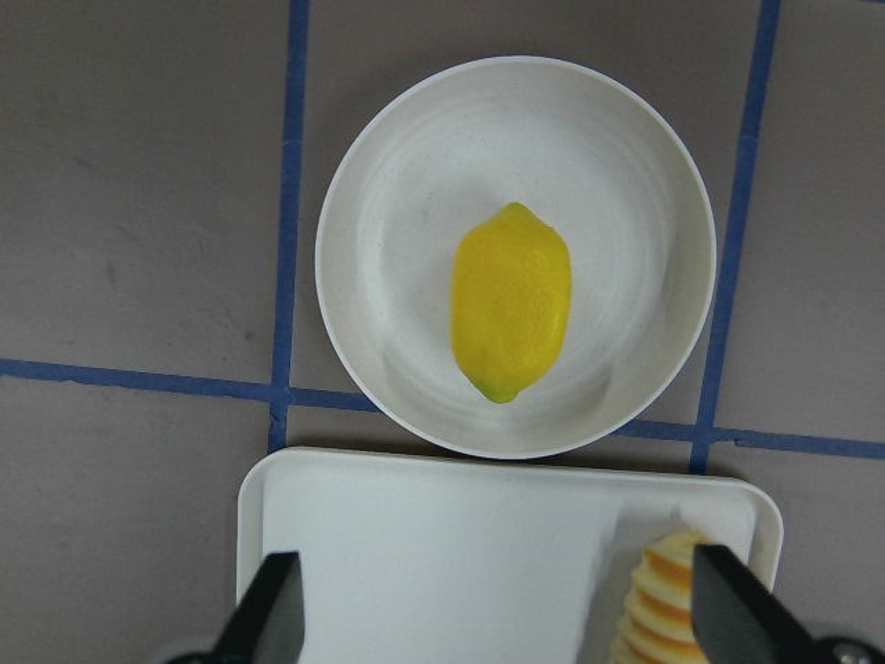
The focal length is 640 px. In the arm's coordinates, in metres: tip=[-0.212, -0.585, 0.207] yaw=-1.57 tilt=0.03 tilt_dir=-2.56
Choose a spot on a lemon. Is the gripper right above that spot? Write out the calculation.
Lemon: at (512, 277)
Going straight down, the gripper lands at: (464, 395)
Gap right in the image ≈ 0.020 m
Gap up in the image ≈ 0.066 m
Image right, in the arm's axes = (cos(yaw), sin(yaw)) = (cos(-1.57), sin(-1.57)) = (0.001, -1.000)
Image up, in the arm's axes = (-sin(yaw), cos(yaw)) = (1.000, 0.001)
Move = gap right * image right + gap up * image up = 0.020 * (0.001, -1.000) + 0.066 * (1.000, 0.001) = (0.066, -0.020) m
Target = tip + move = (-0.212, -0.585) + (0.066, -0.020) = (-0.146, -0.605) m
Length of the move = sqrt(0.066^2 + (-0.020)^2) = 0.069 m
Lined up (within 0.02 m)? 0.069 >= 0.02, so no
